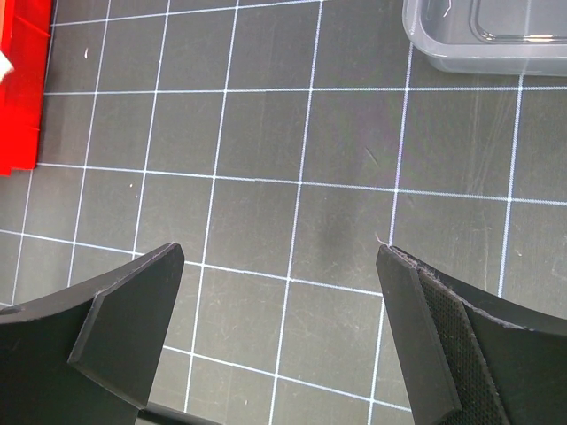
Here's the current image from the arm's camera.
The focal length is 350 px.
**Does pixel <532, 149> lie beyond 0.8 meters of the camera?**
no

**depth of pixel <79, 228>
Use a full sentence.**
In camera coordinates, pixel <79, 228> has a depth of 0.483 meters.

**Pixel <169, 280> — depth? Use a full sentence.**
Pixel <169, 280> has a depth from the camera of 0.134 meters.

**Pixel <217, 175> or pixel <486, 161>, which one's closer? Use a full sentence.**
Between pixel <217, 175> and pixel <486, 161>, the nearer to the camera turns out to be pixel <486, 161>.

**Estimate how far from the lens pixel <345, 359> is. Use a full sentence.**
Relative to the camera, pixel <345, 359> sits at a depth of 0.362 meters.

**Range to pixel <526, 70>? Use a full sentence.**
From the lens, pixel <526, 70> is about 0.313 meters away.

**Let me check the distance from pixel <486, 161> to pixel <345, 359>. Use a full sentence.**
Measured in 3D, the distance from pixel <486, 161> to pixel <345, 359> is 0.245 meters.

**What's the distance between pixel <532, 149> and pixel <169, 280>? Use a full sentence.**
Measured point to point, pixel <532, 149> and pixel <169, 280> are 0.347 meters apart.

